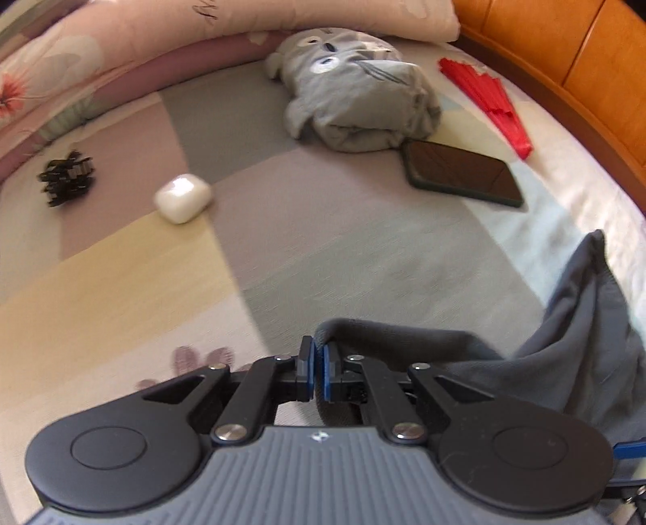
Prompt: Find the real distance, not the image one, between the spot at (x=426, y=93) and the spot at (x=209, y=171). Use a full sentence.
Response: distance from the spot at (x=426, y=93) to the spot at (x=209, y=171) is roughly 26.4 centimetres

Prompt: distance camera the spot at (x=200, y=135)
Use a full sentence.
Response: The z-distance from the camera to the spot at (x=200, y=135) is 31.0 centimetres.

Prompt: From the camera, how far is the spot at (x=239, y=36)? Use a full sentence.
Response: The scene depth at the spot at (x=239, y=36) is 35.2 centimetres.

